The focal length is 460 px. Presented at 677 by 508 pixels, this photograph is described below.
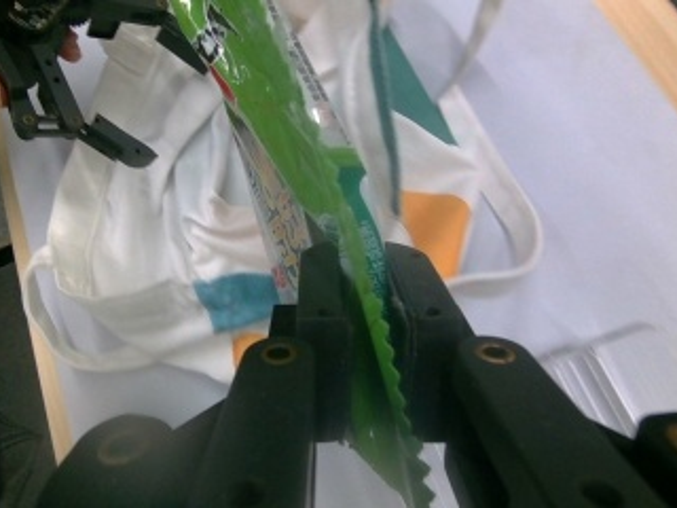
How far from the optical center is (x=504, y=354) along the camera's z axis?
0.232 feet

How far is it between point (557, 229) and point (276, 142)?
281 mm

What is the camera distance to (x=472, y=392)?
0.064m

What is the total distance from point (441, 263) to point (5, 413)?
1.382ft

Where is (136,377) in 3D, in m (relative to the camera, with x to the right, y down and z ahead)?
(-0.145, 0.089, 0.325)

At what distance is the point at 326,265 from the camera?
93 mm

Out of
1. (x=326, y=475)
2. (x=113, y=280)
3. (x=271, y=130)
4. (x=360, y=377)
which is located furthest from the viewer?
(x=113, y=280)

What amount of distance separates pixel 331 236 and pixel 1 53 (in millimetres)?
253

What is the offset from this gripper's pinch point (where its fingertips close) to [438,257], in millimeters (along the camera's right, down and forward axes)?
(65, -4, 211)

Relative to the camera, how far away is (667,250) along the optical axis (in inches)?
12.73

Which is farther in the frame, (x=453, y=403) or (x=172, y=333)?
(x=172, y=333)

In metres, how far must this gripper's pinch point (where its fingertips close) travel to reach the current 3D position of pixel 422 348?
0.040

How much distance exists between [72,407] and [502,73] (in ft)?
1.351

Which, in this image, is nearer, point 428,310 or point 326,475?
point 428,310

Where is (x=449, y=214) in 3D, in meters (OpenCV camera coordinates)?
(0.079, -0.028, 0.333)

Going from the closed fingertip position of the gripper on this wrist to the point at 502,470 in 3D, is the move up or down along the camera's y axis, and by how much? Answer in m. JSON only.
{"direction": "down", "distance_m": 0.019}

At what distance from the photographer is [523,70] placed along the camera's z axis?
1.204ft

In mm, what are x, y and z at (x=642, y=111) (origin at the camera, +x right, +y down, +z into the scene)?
(228, -107, 352)

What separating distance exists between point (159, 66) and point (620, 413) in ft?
1.428

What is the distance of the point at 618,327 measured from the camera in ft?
1.023

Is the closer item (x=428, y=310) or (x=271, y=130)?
(x=428, y=310)

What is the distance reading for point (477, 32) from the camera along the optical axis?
14.94 inches

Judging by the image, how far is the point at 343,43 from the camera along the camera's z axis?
0.354 m

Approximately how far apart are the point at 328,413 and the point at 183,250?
296 millimetres

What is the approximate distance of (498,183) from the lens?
0.342m

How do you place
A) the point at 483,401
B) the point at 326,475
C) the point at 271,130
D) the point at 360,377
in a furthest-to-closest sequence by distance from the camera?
the point at 326,475 → the point at 271,130 → the point at 360,377 → the point at 483,401

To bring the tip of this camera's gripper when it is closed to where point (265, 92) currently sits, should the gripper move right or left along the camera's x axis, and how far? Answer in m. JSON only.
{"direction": "left", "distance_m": 0.021}
